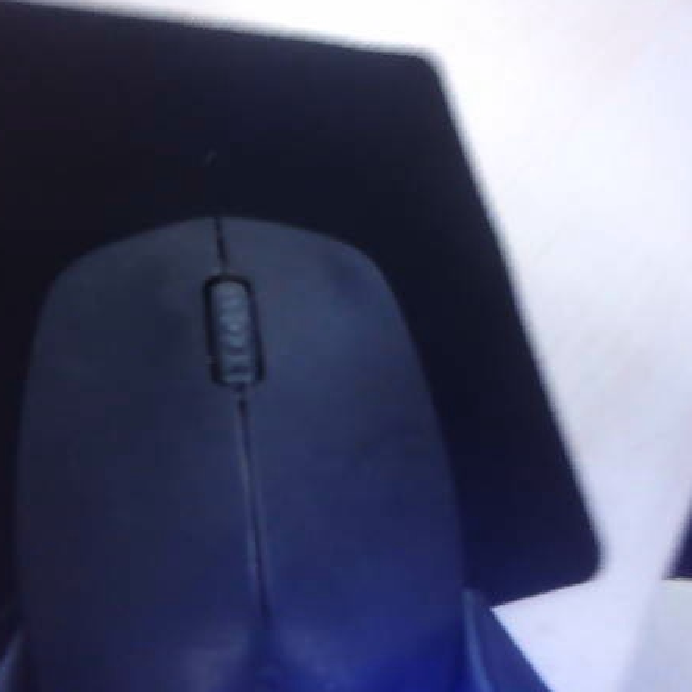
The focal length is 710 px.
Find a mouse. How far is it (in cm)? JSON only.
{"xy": [236, 516], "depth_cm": 8.9}
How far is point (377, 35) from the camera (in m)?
0.248
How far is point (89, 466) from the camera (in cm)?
9.3
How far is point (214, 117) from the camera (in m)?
0.203
